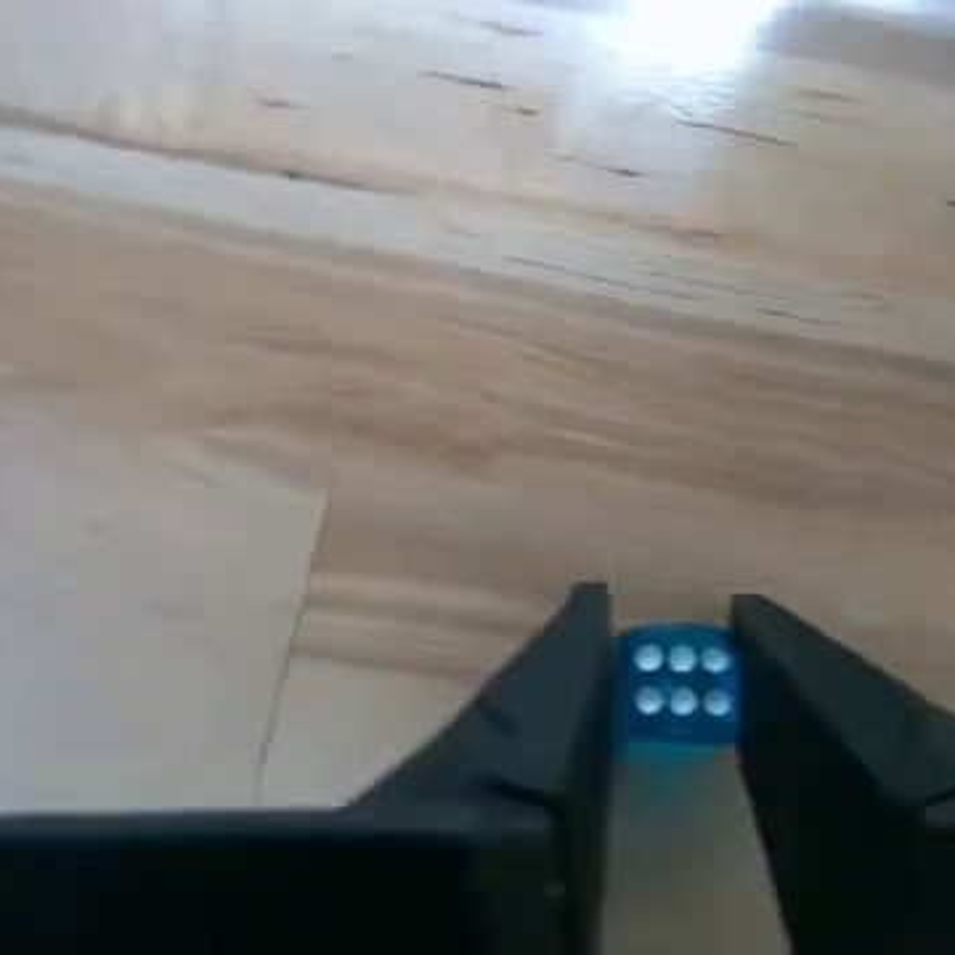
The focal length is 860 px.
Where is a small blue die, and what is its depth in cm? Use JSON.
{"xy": [677, 667], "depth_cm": 9.5}
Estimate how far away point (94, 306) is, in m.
0.11
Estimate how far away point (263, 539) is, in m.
0.10
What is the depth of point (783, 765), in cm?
8.2
